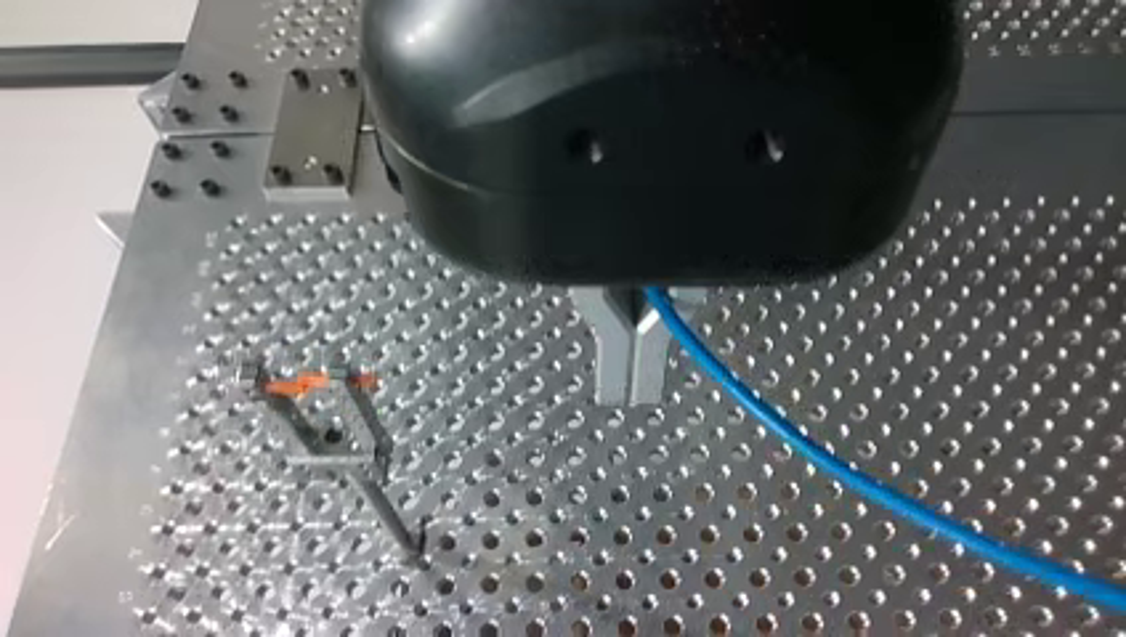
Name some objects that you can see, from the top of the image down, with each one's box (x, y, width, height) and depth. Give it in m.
- metal rectangular plate: [260, 69, 101, 133]; 0.484 m
- metal rectangular plate: [13, 117, 1113, 517]; 0.413 m

